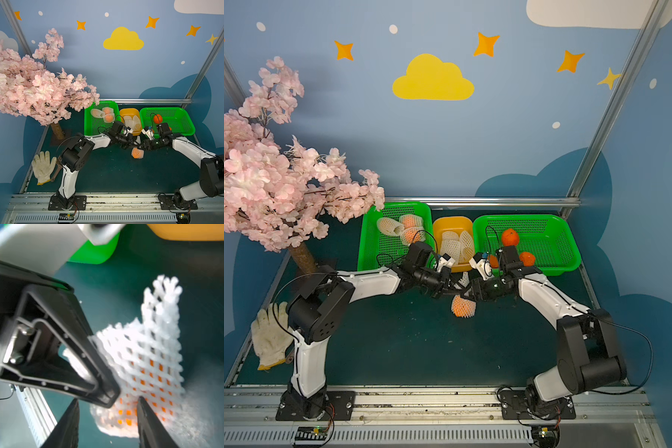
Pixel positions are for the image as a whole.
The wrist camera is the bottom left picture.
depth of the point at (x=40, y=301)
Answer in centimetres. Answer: Roughly 7.4 cm.
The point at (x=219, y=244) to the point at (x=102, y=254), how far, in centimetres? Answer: Looks like 14.4 cm.
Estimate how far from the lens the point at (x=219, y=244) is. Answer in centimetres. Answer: Somewhere near 13.9 cm.
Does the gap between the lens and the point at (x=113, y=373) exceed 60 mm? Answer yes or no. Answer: yes
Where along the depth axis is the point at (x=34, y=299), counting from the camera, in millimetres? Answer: It's roughly 77 mm from the lens.
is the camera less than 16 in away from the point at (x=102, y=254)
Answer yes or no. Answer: yes
